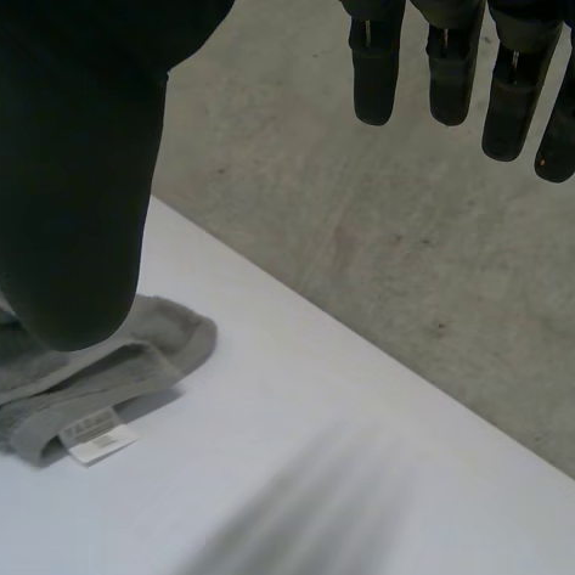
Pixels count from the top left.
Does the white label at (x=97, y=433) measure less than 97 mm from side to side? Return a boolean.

True

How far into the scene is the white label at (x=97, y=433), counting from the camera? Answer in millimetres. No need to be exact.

~329 mm.

